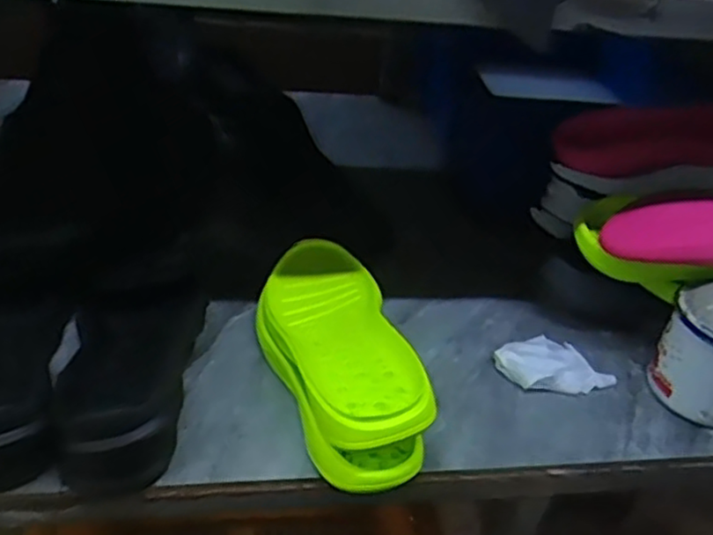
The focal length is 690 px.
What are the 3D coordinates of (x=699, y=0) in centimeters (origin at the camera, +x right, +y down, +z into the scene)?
(23.1, -18.0, 46.6)

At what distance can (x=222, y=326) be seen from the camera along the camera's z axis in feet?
2.315

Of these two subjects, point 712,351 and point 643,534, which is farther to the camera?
point 643,534

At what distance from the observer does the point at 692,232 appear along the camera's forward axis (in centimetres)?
62.4

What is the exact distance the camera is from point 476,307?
75.4 cm

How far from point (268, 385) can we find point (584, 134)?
499 millimetres

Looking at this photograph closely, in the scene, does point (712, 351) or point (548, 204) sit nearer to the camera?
point (712, 351)

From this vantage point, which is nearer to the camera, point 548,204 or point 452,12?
point 452,12

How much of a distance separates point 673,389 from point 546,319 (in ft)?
0.478

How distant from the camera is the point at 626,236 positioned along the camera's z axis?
64.5 centimetres

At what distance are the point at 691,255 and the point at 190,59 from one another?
73.9 centimetres

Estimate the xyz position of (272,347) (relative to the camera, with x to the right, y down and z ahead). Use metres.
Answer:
(-0.077, 0.073, 0.630)

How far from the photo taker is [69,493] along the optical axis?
1.729ft

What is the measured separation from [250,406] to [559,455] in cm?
27.4

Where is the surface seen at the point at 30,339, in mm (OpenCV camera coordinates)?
(-266, 59, 563)

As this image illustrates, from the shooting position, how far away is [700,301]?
615 millimetres

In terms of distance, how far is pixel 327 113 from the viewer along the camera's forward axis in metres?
1.133

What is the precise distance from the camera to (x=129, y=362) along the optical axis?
542 mm

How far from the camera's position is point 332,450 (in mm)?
526

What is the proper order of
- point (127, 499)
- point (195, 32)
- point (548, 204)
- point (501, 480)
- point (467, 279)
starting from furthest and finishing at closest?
point (195, 32) > point (467, 279) > point (548, 204) > point (501, 480) > point (127, 499)

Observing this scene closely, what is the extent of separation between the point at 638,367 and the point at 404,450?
295 mm

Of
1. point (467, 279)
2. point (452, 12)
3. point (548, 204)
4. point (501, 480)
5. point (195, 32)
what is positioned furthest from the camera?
point (195, 32)

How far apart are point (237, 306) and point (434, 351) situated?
0.686 feet
